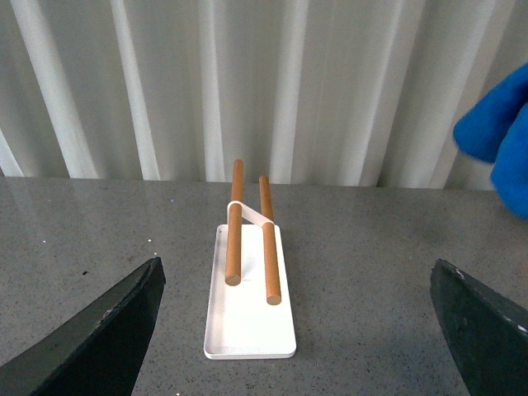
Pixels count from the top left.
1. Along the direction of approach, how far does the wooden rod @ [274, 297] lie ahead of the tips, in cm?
14.8 centimetres.
